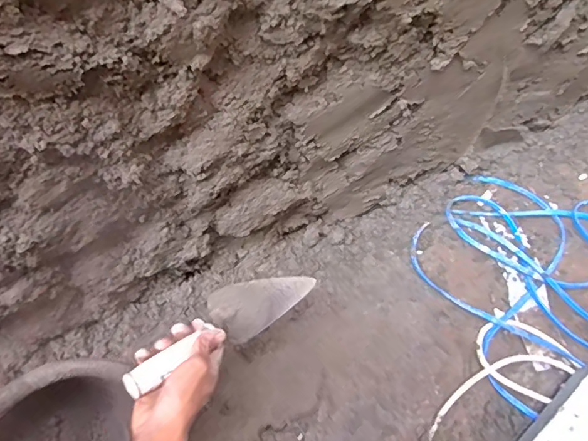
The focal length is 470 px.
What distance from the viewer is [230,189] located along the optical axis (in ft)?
2.170

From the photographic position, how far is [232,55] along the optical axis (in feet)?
1.654

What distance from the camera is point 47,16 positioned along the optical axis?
381mm

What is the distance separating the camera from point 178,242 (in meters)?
0.698

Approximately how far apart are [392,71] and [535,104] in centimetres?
44.4

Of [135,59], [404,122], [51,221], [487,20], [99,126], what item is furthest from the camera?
[404,122]

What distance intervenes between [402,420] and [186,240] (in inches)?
17.27

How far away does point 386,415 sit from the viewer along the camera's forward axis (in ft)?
2.441

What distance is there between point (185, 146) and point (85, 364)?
277 mm

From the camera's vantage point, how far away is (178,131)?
1.823 feet

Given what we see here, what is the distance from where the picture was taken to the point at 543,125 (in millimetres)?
997

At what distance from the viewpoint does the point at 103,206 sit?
587 mm

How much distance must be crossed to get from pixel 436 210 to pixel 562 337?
311 mm

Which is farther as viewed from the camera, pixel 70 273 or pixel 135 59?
pixel 70 273

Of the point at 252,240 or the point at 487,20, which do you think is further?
the point at 252,240

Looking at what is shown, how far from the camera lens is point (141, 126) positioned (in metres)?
0.515

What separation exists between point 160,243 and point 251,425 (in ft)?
1.035

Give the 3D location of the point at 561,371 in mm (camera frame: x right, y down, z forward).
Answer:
(440, 249, 769)

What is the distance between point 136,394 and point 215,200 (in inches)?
10.87

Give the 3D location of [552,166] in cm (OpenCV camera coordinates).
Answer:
(53.9, -11.2, 97.5)

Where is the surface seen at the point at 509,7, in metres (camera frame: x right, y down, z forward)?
(0.298, -0.294, 0.644)

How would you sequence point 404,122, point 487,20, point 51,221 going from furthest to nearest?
point 404,122
point 487,20
point 51,221

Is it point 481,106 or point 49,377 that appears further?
point 481,106
